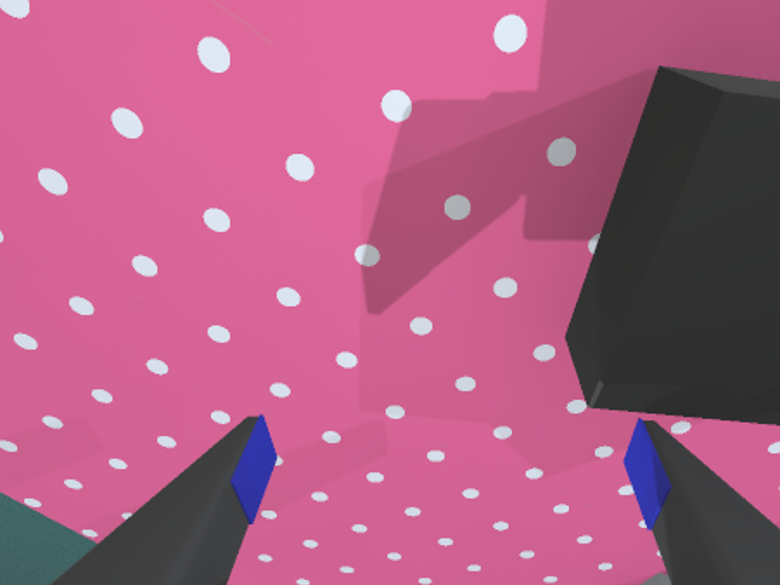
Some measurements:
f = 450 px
Hey, is point (139, 57) within 20 centimetres of your fingertips right now? Write 1 for yes and 0 for no. -> 1
Does the box at (737, 253) sit on the left-hand side of the gripper in this picture? Write 1 for yes and 0 for no. -> 0
How far should the hand move laterally to line up with point (108, 99)? Say it as you would aloud. -> seven centimetres left
Could you tell me how far to the left or right point (562, 483) is from the fingers? Say it as you would aloud. -> four centimetres right
I need the approach-axis distance from the fingertips to point (562, 483). Say it as you would aloud. -> three centimetres
